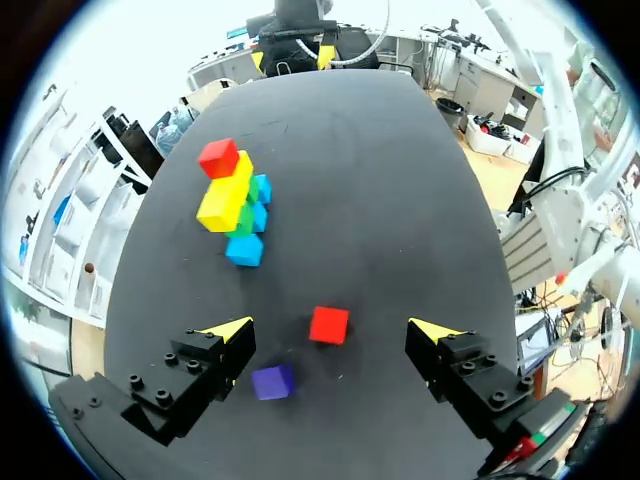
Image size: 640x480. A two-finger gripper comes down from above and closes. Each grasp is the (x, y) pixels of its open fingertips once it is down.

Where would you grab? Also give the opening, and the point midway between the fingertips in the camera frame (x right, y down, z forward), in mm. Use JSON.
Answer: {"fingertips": [[251, 377], [304, 380]], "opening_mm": 58, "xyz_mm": [-53, 136, 176]}

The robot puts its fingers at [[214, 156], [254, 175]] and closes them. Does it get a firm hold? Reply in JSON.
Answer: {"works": true}

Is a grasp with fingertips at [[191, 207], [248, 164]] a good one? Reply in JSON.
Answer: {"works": false, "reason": "slips"}

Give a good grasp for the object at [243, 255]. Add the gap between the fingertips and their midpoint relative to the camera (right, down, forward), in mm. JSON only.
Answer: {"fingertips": [[197, 188], [256, 163]], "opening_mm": 73, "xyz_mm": [-110, -72, 194]}

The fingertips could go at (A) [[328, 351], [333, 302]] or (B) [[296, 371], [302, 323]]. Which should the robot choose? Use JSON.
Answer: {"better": "A", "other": "slips"}

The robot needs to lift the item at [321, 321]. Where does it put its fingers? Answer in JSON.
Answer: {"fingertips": [[305, 323], [357, 330]]}

